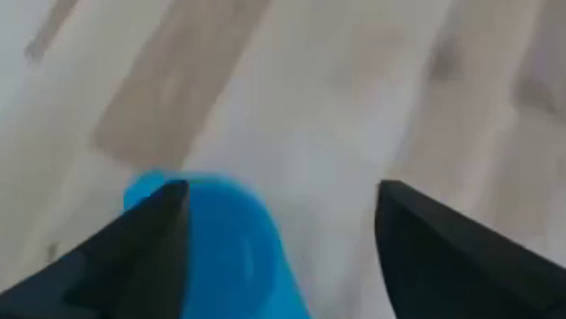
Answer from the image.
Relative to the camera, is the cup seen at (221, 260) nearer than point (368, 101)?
yes
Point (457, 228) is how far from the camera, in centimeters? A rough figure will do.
approx. 9 centimeters
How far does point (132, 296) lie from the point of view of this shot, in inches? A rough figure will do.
approx. 3 inches
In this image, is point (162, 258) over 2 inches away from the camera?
yes
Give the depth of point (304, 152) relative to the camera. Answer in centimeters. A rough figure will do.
approx. 27 centimeters
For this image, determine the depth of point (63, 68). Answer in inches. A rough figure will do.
approx. 10 inches
